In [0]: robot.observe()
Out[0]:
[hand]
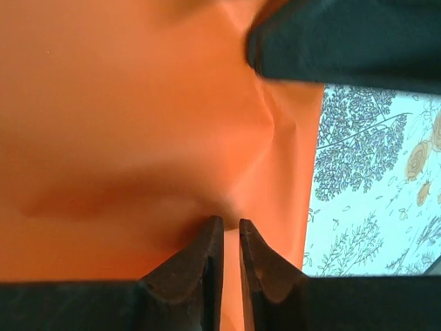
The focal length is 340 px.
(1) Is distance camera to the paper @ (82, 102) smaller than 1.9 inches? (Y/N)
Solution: N.
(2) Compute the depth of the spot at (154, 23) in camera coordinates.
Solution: About 4.4 inches from the camera.
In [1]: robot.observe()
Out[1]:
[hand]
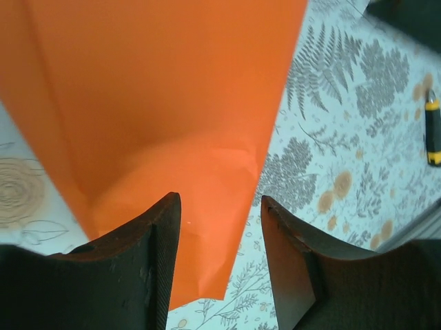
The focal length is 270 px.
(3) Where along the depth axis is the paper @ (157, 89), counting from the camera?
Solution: Looks like 7.9 inches.
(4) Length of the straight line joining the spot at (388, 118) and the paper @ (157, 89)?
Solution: Around 14.8 inches, point to point.
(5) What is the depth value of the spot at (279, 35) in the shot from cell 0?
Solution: Somewhere near 3.6 inches.
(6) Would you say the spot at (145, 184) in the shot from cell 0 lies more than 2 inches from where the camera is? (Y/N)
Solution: Y.
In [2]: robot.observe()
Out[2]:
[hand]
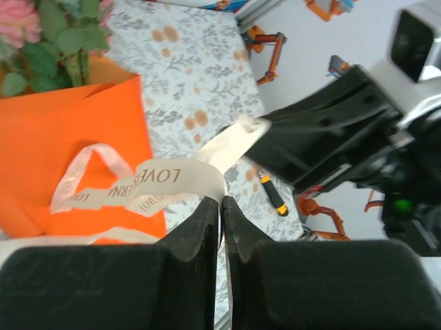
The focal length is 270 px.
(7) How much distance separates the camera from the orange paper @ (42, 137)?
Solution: The orange paper @ (42, 137) sits about 14.2 inches away.
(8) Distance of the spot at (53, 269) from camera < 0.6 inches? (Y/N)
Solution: N.
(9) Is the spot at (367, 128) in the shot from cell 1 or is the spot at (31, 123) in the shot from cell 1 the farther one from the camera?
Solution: The spot at (367, 128) in the shot from cell 1 is the more distant one.
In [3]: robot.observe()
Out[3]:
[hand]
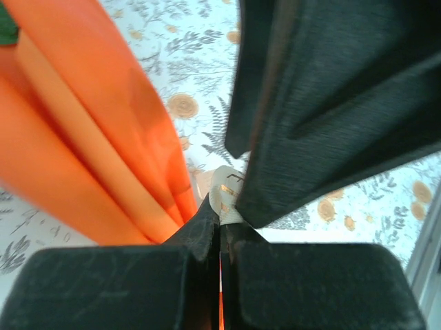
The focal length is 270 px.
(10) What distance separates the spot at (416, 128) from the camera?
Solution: Roughly 3.0 inches.
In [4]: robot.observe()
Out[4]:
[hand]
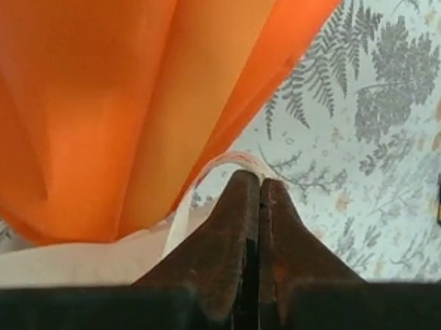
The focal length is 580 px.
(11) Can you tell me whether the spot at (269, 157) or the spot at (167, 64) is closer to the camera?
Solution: The spot at (167, 64) is closer to the camera.
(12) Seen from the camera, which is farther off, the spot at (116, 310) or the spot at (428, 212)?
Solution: The spot at (428, 212) is the more distant one.
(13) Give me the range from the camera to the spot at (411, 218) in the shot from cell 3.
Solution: The spot at (411, 218) in the shot from cell 3 sits about 16.1 inches away.
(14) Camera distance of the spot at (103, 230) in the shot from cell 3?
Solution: 8.0 inches from the camera.
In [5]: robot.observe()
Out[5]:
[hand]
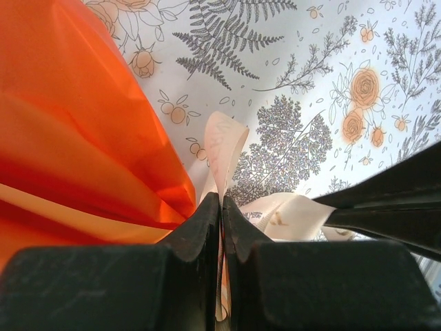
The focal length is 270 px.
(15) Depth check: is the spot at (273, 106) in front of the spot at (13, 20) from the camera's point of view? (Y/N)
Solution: N.
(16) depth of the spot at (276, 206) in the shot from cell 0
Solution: Close to 6.5 inches.
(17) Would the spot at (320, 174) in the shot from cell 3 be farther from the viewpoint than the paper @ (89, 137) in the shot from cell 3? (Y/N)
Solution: N.
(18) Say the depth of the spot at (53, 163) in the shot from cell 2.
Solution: Roughly 14.5 inches from the viewpoint.
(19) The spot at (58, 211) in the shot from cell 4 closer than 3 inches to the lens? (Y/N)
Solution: N.
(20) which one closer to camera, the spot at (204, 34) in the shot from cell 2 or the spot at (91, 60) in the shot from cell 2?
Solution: The spot at (91, 60) in the shot from cell 2 is closer.
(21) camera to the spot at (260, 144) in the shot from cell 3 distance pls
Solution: I'd estimate 3.1 inches.
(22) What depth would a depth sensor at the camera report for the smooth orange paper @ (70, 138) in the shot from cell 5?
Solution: It's roughly 4.5 inches from the lens.
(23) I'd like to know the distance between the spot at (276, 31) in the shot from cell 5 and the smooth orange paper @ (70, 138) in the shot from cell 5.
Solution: Looks like 7.6 inches.
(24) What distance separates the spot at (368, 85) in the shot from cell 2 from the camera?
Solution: About 7.8 inches from the camera.
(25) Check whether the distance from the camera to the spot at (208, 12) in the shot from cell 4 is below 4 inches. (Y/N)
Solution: N.
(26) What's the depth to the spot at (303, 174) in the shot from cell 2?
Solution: Around 8.8 inches.
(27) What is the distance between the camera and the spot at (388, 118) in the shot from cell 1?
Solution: Roughly 16.3 inches.
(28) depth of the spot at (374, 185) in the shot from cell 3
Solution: Maybe 16.2 inches.
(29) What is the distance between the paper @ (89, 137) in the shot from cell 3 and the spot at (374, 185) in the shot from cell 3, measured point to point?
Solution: It comes to 15.8 inches.
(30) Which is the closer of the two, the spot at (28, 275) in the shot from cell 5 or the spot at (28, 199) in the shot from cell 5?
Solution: The spot at (28, 275) in the shot from cell 5.
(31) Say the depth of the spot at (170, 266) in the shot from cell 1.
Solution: It's about 4.7 inches away.
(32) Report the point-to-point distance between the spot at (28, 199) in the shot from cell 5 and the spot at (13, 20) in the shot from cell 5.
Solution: Best guess: 2.8 inches.
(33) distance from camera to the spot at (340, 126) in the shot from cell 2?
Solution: 7.5 inches from the camera.
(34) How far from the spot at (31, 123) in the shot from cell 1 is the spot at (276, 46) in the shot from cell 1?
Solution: Close to 8.5 inches.
